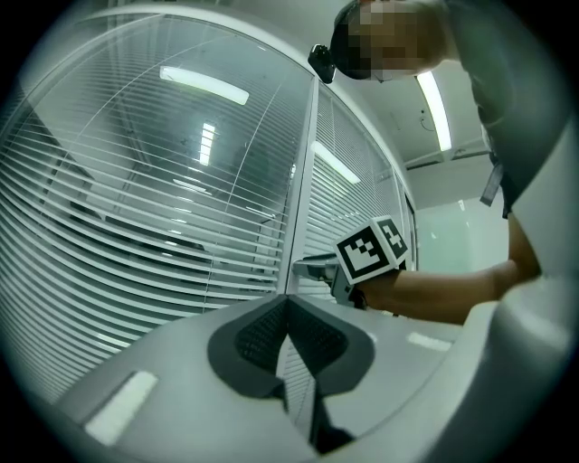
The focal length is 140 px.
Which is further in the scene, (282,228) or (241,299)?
(282,228)

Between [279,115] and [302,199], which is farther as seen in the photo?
[279,115]

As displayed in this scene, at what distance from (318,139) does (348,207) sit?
0.314m

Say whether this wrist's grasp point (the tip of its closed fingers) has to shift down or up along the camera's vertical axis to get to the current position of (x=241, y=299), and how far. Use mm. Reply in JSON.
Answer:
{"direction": "down", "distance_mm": 89}

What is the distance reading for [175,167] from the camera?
0.693 feet

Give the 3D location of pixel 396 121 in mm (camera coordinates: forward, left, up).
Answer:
(1722, -1985, 2026)

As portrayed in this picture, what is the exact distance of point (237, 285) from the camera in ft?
0.835

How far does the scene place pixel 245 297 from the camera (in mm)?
258

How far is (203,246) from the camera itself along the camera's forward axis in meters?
0.234

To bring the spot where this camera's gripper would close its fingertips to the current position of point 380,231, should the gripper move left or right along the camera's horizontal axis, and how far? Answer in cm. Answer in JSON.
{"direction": "right", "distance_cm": 9.9}

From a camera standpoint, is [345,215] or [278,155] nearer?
[278,155]

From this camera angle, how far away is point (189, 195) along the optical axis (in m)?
0.226

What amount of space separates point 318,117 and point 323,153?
0.841 feet

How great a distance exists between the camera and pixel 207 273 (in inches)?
9.06

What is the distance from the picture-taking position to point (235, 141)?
296mm

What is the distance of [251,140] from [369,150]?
1.024m

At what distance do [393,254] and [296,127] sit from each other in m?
0.525

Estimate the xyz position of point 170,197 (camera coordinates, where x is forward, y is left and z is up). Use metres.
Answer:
(0.203, 0.221, 0.062)

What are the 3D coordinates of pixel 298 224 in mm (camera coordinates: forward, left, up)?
(328, -23, 15)

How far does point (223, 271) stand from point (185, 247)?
86mm

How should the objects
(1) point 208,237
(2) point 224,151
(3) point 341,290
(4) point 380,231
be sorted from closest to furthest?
(4) point 380,231 → (3) point 341,290 → (1) point 208,237 → (2) point 224,151

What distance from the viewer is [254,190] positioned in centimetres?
31.1

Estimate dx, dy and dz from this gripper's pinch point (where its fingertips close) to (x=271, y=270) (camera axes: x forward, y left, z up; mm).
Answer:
(200, 49, -40)

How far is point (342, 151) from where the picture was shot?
1.994ft

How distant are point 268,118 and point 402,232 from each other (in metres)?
1.269

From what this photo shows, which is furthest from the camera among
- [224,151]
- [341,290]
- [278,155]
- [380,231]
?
[278,155]

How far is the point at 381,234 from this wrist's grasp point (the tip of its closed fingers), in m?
0.113
